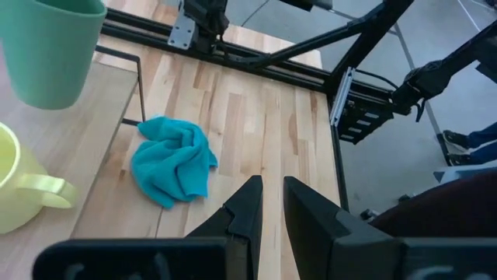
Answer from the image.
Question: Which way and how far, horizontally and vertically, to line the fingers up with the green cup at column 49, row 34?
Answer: 190 mm to the left, then 70 mm up

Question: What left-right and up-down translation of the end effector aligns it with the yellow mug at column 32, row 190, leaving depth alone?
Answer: 192 mm to the left, then 52 mm down

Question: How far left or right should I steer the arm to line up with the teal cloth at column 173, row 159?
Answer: 141 mm to the left

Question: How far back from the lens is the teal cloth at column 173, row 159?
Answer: around 424 mm

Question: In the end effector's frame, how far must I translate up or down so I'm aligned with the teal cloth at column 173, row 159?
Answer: 117 mm down

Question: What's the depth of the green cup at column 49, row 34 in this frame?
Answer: around 222 mm

